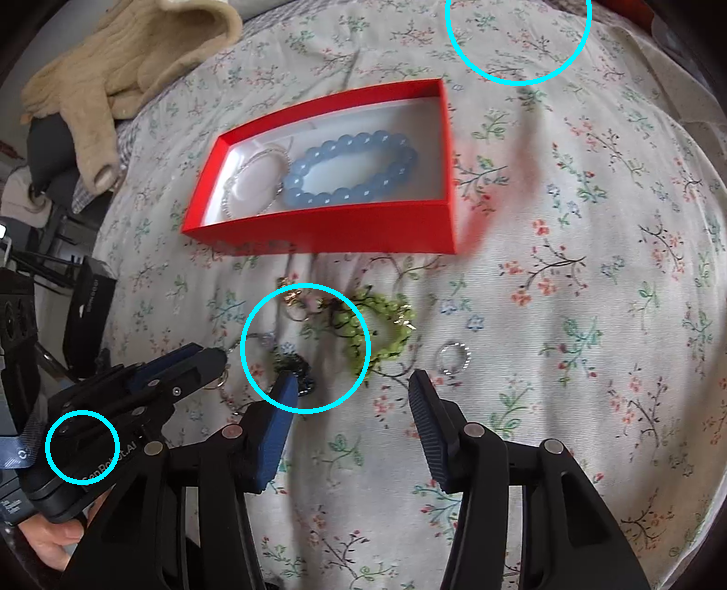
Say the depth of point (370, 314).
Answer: Roughly 6.4 inches.
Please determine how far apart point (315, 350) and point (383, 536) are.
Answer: Just about 5.1 inches.
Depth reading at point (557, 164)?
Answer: Somewhere near 5.4 inches.
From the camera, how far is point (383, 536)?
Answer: About 4.9 inches from the camera.
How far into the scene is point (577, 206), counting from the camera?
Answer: The camera is 5.2 inches from point (577, 206).
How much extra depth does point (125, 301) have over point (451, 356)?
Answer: 4.9 inches farther.
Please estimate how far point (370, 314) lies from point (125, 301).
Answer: Approximately 12.7 inches.
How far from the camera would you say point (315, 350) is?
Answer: 7.0 inches from the camera.
